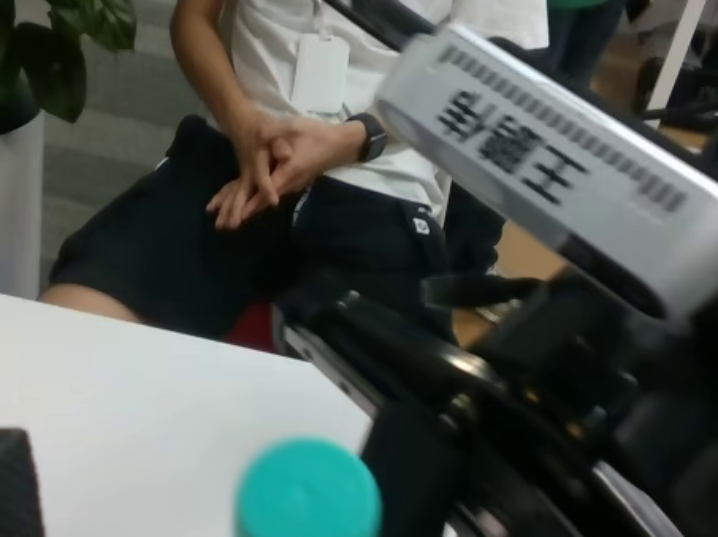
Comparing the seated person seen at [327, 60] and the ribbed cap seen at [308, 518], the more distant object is the seated person.
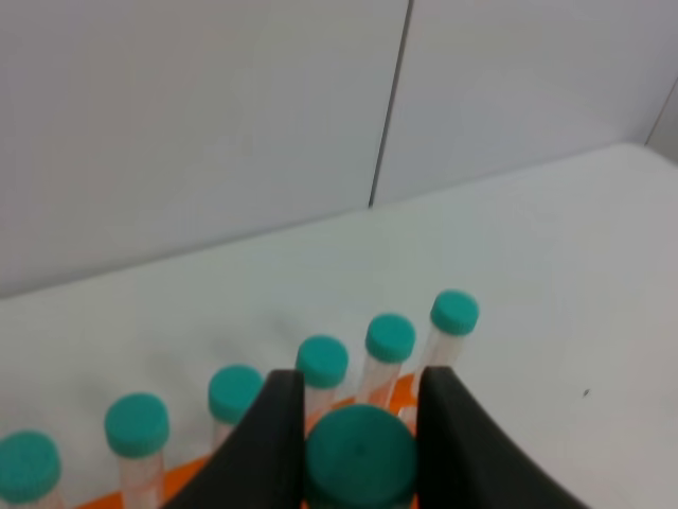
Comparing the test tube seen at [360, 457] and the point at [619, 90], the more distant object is the point at [619, 90].
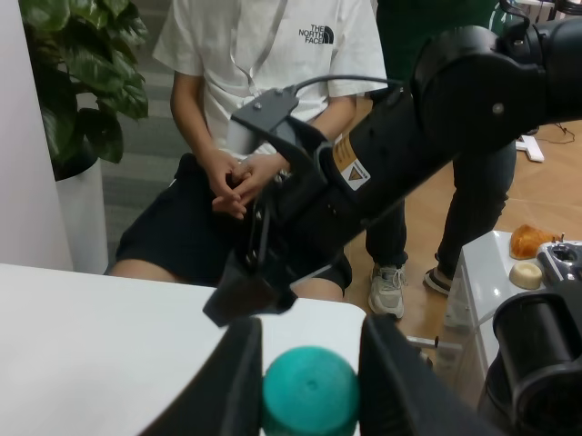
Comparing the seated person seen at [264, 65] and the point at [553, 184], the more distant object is the point at [553, 184].
